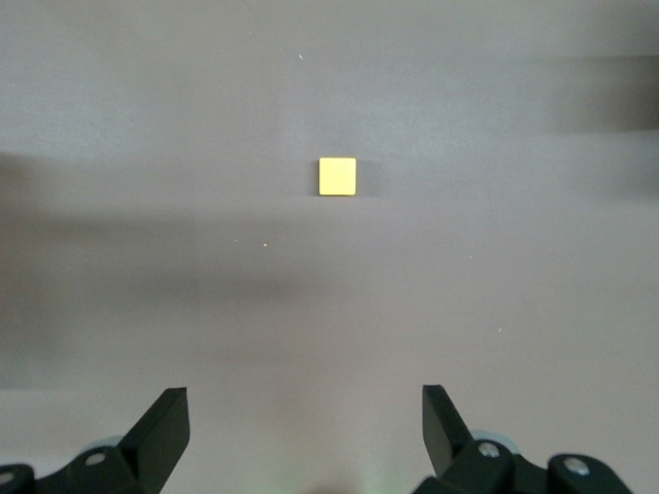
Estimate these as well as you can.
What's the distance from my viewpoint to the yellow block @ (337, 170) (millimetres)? I'd say 547 mm.
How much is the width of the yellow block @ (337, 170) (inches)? Somewhere near 2.0 in.
